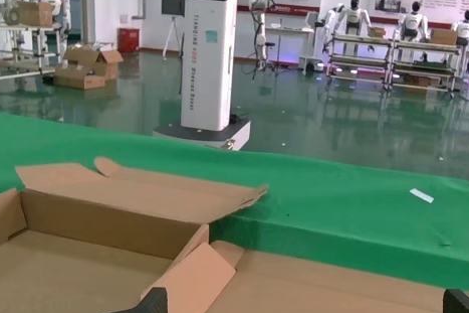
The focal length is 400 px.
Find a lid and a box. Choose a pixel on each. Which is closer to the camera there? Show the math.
Lid: at (185, 199), depth: about 57.3 cm
Box: at (441, 36), depth: about 564.3 cm
Comparison: 57.3 < 564.3
Closer to the camera: lid
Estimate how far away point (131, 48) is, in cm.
689.1
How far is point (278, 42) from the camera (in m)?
6.58
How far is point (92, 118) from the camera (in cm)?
364.3
